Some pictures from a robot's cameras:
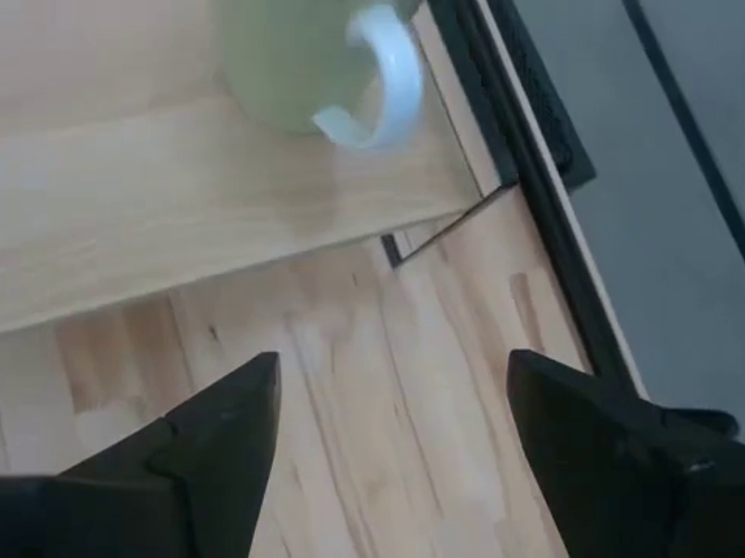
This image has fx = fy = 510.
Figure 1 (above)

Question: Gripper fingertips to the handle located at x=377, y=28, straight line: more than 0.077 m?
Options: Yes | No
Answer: Yes

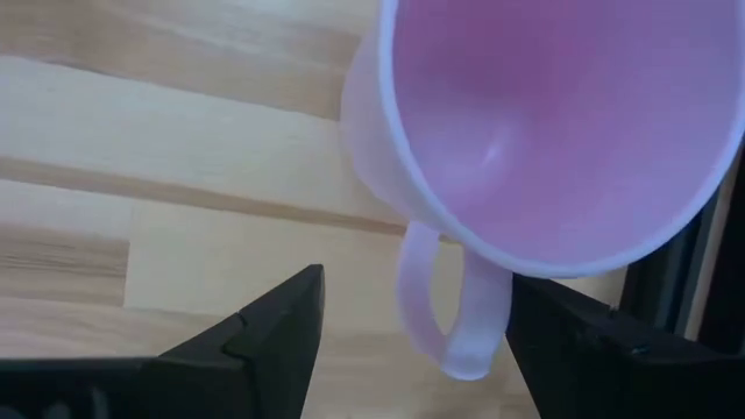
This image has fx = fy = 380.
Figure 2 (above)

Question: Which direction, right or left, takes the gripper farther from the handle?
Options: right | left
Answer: left

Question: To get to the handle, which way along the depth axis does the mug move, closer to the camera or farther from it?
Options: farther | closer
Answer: closer

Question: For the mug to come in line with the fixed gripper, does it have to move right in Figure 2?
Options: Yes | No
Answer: No

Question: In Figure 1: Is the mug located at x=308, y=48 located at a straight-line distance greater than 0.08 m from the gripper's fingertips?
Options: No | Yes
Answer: Yes

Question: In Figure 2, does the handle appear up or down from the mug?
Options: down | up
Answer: down

